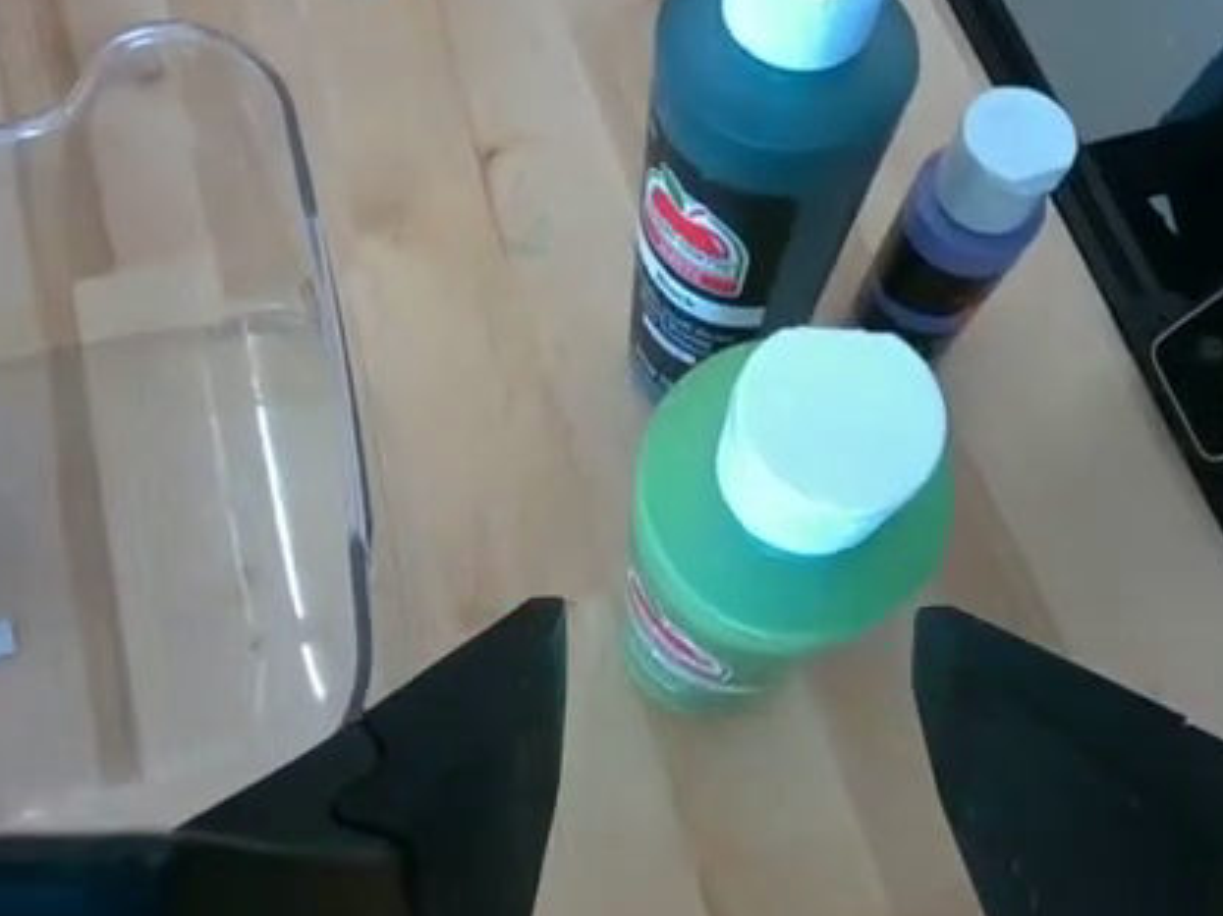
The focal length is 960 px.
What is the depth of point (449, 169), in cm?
31.9
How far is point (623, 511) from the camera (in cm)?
28.5
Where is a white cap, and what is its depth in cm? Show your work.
Location: (835, 431)
Edge pixels: (822, 553), (840, 330)
Size in pixels = √((840 - 822)² + (553 - 330)²) = 224 px
Real size ≈ 3.0 cm
Depth = focal length · real size / size in pixels = 960 · 3.0 / 224 = 12.9 cm
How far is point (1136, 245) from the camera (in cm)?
32.1
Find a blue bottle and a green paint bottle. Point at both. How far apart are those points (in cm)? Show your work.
Blue bottle: at (782, 25), depth ≈ 15.8 cm
Green paint bottle: at (797, 496), depth ≈ 11.8 cm
Gap across the image ≈ 7.7 cm
Depth gap = 15.8 - 11.8 = 4.0 cm
Distance = √(gap across the image² + depth gap²) = √(7.7² + 4.0²) = 8.7 cm
